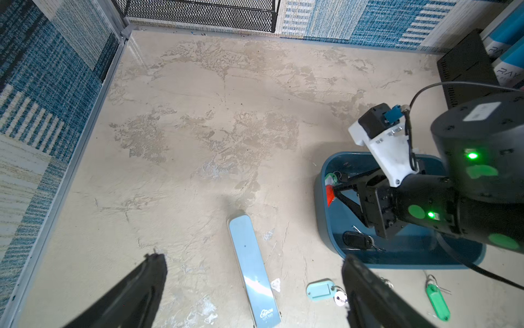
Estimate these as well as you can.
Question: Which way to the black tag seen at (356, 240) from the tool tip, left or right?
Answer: right

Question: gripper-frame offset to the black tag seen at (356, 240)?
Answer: right 17.9 centimetres; down 17.4 centimetres; forward 16.4 centimetres

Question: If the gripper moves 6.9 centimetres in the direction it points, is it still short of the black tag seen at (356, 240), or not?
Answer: yes

